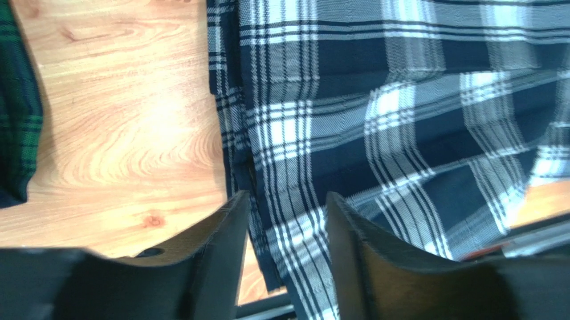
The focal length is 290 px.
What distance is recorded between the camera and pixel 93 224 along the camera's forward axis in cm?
22.5

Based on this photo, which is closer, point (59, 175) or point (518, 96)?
point (59, 175)

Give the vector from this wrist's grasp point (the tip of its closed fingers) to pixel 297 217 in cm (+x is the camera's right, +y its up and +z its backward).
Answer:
(0.7, -2.0, -6.0)

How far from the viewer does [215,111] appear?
0.701ft

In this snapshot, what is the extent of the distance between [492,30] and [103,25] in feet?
0.878

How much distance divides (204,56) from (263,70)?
4.7 cm

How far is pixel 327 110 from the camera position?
20.1cm

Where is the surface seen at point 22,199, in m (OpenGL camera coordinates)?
(-0.164, -0.022, -0.176)

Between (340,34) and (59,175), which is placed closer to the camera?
(340,34)

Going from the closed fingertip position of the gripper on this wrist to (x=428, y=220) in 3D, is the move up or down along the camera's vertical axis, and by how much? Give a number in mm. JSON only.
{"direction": "down", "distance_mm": 26}

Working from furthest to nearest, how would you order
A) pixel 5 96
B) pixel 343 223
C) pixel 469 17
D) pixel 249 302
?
1. pixel 249 302
2. pixel 469 17
3. pixel 5 96
4. pixel 343 223

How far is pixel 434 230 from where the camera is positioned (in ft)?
0.735

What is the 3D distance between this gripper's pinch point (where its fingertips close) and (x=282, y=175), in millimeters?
55

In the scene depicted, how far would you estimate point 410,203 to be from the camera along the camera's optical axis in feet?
0.735

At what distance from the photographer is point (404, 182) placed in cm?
22.4

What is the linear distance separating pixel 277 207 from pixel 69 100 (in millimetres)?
157

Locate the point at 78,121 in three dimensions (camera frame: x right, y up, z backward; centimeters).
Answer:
(-14.4, 2.9, -19.6)

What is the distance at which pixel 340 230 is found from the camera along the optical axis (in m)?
0.108

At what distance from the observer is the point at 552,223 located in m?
0.350

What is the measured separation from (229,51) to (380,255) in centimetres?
17.2

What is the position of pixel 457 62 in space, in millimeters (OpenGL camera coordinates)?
(124, 74, -210)

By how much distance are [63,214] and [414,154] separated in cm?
27.5

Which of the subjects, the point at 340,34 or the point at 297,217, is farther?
the point at 297,217

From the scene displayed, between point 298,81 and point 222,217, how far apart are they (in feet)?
0.375

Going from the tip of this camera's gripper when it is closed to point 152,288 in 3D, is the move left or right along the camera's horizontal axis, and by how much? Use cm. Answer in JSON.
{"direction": "left", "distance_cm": 2.2}

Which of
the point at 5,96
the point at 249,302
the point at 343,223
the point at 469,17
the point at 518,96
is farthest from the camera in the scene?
the point at 249,302

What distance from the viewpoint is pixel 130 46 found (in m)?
0.186
